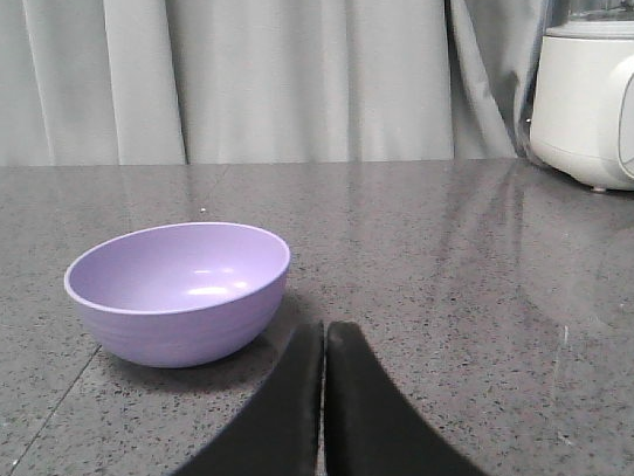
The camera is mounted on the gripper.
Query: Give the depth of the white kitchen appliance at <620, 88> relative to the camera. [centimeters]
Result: 57.4
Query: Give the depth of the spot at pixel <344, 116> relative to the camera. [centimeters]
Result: 80.7
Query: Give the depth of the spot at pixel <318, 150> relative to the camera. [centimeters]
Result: 82.5
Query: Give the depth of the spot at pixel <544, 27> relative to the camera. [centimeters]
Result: 75.4
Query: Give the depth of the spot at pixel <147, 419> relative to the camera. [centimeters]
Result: 31.3
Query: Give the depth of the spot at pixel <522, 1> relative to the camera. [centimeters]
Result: 76.4
